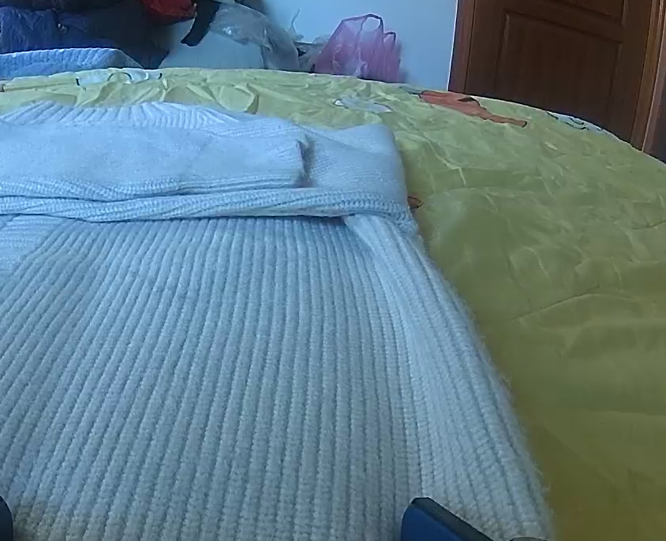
Between point (61, 359) and point (154, 75), which is at greater depth?
Point (154, 75) lies farther out.
Point (464, 158) — depth?
Roughly 46.3cm.
Give an estimate of the distance between point (524, 204) and point (154, 75).
The distance is about 49.9cm.
Less than 9cm between the lens and point (212, 325)? (Y/N)
N.
